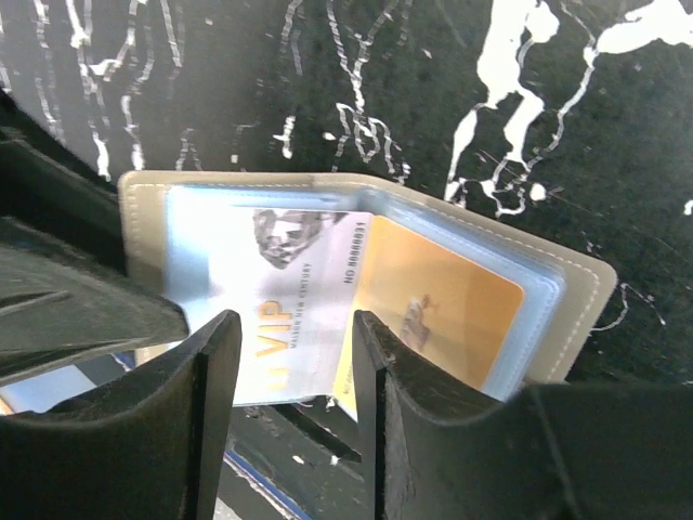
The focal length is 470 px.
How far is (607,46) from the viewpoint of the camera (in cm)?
11.5

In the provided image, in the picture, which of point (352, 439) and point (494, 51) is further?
point (352, 439)

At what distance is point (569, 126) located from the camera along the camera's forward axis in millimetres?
126

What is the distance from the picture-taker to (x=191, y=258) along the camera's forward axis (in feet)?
0.473

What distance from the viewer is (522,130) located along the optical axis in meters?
0.132

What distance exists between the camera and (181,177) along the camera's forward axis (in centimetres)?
13.3

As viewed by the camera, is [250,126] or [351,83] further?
[250,126]

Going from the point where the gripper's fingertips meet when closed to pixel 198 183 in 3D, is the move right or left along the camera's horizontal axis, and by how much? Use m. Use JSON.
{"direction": "left", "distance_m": 0.026}

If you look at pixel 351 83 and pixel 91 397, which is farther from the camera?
pixel 351 83

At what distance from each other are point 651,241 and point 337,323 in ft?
0.328

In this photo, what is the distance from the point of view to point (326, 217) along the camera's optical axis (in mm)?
147

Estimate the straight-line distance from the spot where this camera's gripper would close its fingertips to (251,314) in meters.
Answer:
0.018

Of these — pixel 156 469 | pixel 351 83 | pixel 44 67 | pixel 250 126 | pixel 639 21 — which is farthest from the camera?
pixel 44 67

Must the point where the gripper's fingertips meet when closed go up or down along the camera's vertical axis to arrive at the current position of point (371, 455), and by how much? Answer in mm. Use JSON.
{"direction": "down", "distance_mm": 20}

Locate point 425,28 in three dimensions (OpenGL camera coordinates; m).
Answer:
(0.022, 0.066, -0.136)

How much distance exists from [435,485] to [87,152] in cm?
27.3

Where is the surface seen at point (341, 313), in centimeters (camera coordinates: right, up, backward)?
(-0.2, -2.0, -17.2)

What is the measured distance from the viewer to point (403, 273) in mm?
152

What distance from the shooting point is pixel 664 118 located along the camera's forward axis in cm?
11.5

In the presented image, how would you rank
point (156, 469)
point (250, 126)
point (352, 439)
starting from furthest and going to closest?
1. point (352, 439)
2. point (250, 126)
3. point (156, 469)

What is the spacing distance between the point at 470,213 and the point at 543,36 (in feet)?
0.169

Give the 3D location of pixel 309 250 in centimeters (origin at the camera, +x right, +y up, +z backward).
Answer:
(-1.2, 0.3, -15.2)

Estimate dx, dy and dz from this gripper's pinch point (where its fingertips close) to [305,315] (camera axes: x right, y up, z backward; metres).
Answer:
(0.002, -0.001, -0.019)

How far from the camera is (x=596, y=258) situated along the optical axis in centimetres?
13.4

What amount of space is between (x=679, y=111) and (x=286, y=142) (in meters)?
0.120

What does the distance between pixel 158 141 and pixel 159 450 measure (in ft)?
0.609

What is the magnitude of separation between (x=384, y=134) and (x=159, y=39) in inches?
4.49
